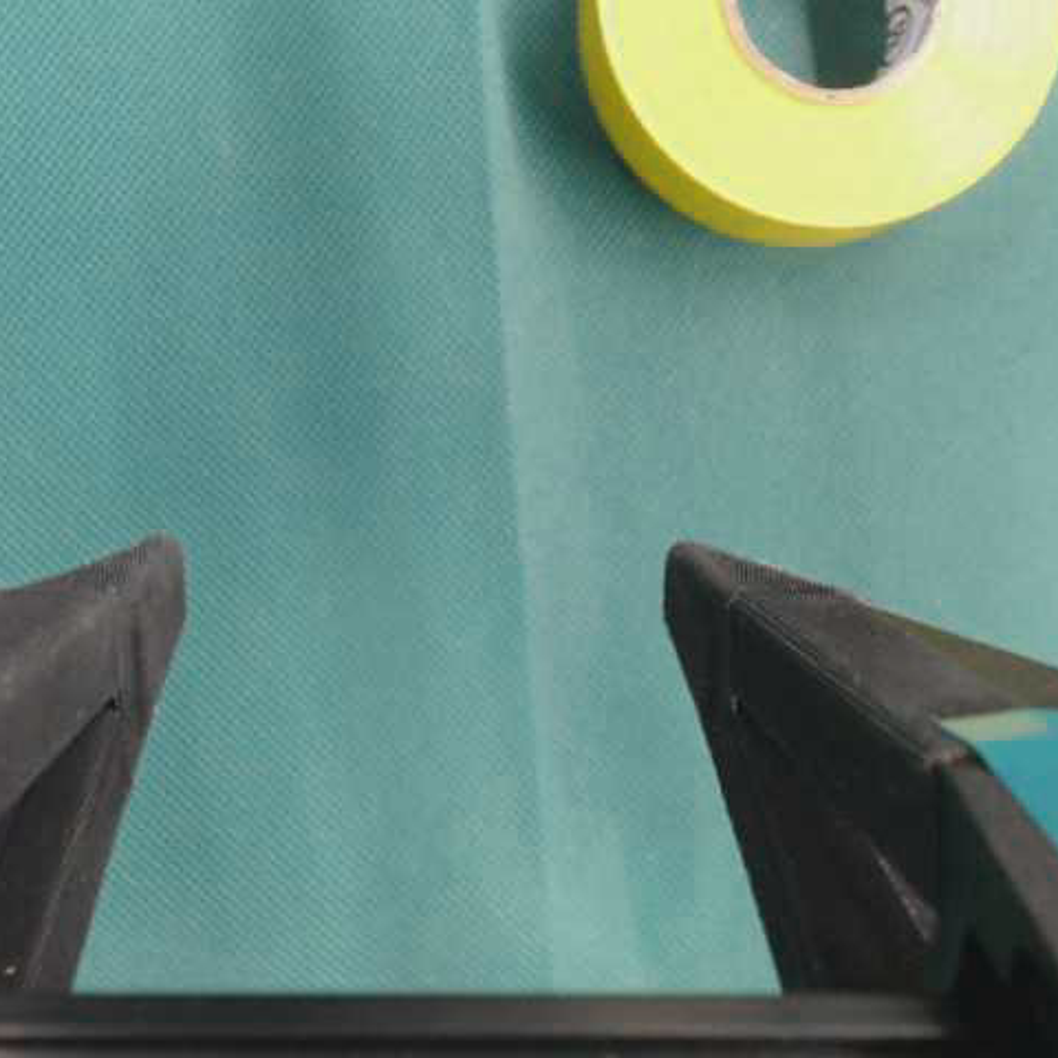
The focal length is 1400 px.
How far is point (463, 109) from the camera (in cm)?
23.2
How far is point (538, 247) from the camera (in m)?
0.233
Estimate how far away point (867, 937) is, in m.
0.121
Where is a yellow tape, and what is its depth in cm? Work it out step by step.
Pixel: (776, 159)
Opposite edges: (602, 122), (1032, 122)
Size in the image = 1032 - 602 = 430 px
Actual size ~ 6.7 cm
Distance from the camera = focal length * actual size / size in the image = 1400 * 6.7 / 430 = 21.8 cm
